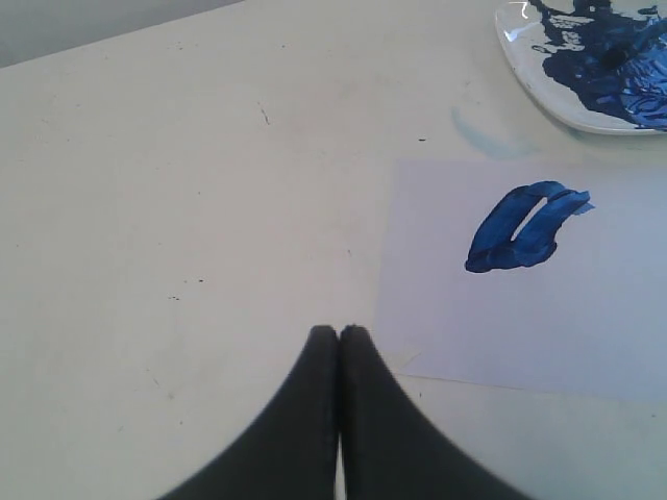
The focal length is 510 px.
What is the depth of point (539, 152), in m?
0.46
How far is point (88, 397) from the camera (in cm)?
35.9
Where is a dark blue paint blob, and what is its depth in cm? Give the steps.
Pixel: (494, 250)
Endpoints: (497, 205), (552, 253)
Size in the image = √((552 - 497)² + (253 - 205)²) = 73 px
Actual size ≈ 5.8 cm
Distance from the camera = focal length · actual size / size in the image = 510 · 5.8 / 73 = 40.5 cm
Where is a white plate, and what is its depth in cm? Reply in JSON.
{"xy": [519, 26], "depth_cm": 56.0}
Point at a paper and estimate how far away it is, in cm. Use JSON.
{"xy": [570, 323], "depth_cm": 35.0}
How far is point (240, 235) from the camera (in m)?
0.44
